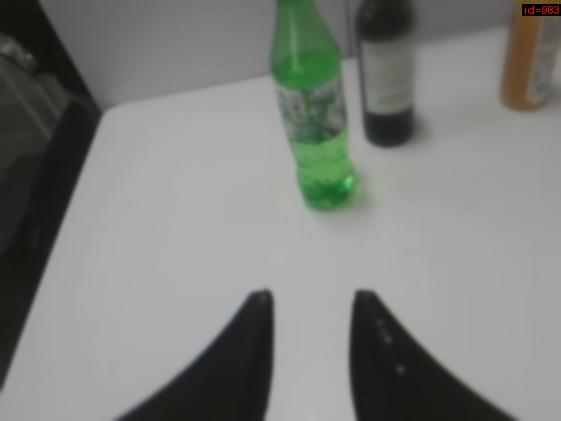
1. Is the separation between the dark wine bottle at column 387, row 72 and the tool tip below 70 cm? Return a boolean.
true
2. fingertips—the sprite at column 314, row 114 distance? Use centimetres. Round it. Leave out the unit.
31
